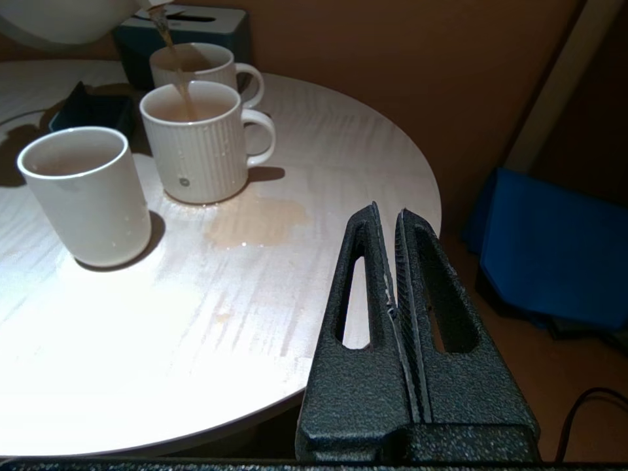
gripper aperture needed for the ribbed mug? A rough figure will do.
Approximately 0.12 meters.
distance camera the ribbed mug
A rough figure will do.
Approximately 0.39 meters.
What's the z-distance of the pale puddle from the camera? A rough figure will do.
Approximately 0.42 meters.
